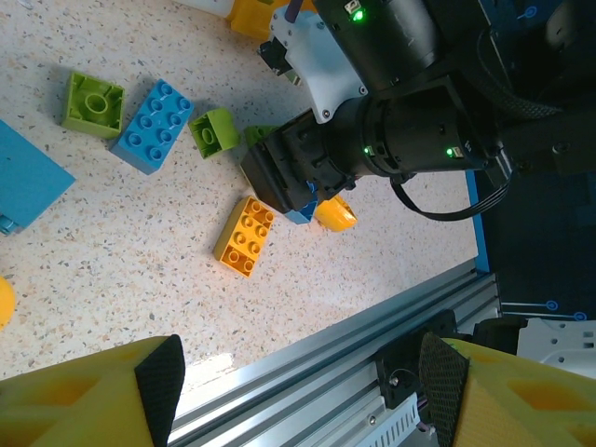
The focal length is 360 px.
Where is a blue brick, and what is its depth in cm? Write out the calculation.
Position in the image: (153, 126)
Endpoints: (130, 164), (180, 93)
Span in pixels = √((180 - 130)² + (164 - 93)²) = 87 px
True span ≈ 6.6 cm
Distance = focal length · true span / span in pixels = 360 · 6.6 / 87 = 27.3 cm
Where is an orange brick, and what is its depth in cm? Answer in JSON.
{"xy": [245, 237], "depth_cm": 29.7}
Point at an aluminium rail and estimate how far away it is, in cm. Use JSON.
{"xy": [372, 345], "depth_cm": 43.2}
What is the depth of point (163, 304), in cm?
26.8
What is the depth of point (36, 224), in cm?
22.1
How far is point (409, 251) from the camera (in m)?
0.506
